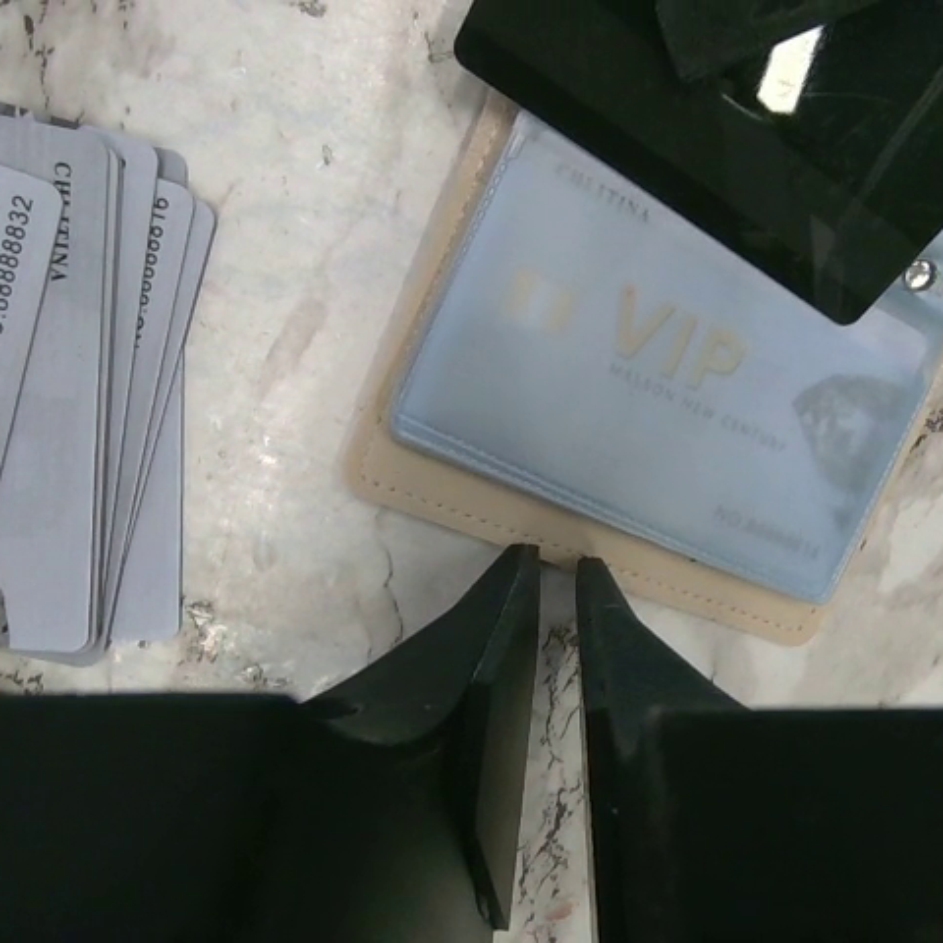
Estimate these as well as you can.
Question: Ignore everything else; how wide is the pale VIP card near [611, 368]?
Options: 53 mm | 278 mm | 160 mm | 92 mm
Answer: 53 mm

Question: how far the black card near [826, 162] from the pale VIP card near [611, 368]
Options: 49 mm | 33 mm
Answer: 49 mm

